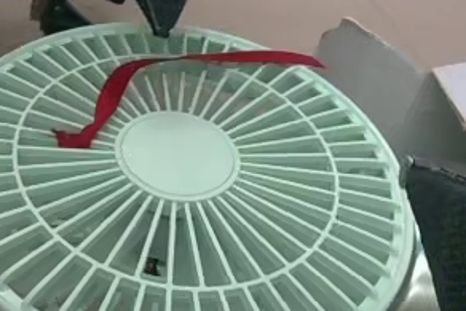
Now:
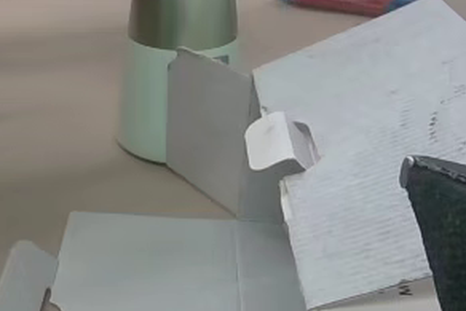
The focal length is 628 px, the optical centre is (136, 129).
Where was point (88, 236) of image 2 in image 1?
hidden
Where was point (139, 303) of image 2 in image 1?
hidden
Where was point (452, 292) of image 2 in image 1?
on the gripper
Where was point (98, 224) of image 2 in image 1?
hidden
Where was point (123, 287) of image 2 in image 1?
hidden
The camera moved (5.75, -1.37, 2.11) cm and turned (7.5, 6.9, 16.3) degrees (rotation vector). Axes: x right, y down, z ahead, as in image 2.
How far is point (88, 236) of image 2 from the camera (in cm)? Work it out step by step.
Match in image 1: hidden, so can't triangulate
Depth by eye ≈ 30.3 cm
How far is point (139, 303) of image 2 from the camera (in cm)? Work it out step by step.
Match in image 1: hidden, so can't triangulate
Depth by eye ≈ 26.6 cm
